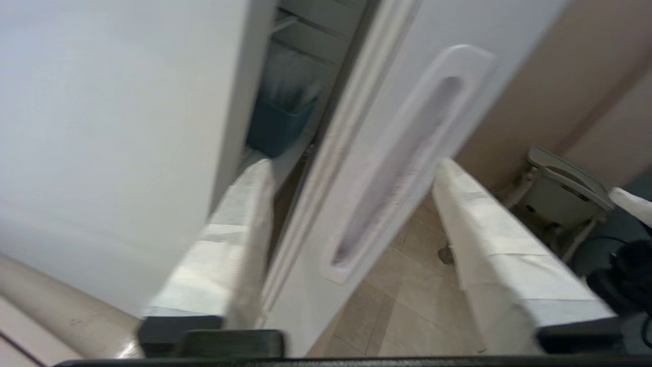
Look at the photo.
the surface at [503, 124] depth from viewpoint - 170 cm.
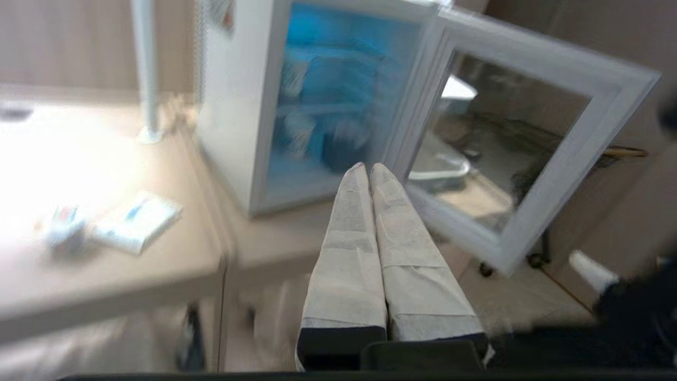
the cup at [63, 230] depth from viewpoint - 52 cm.
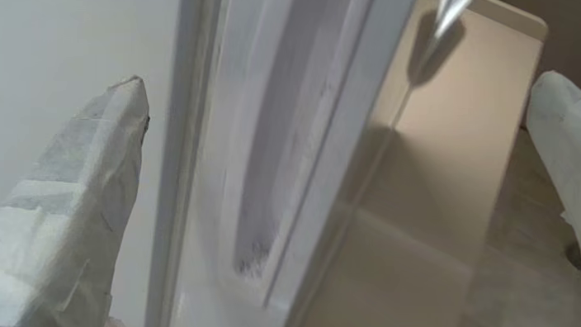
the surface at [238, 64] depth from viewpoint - 13 cm.
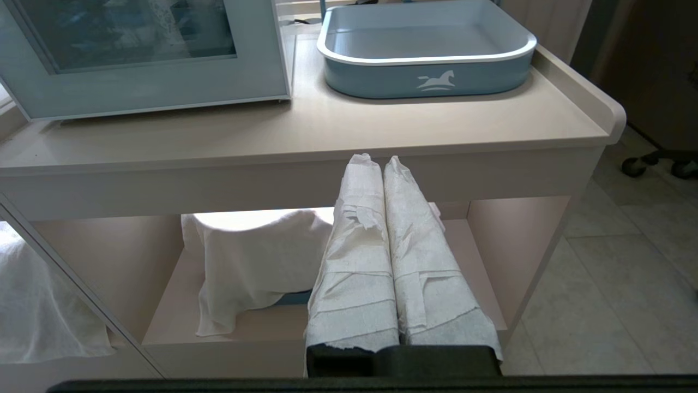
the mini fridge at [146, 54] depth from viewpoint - 47 cm.
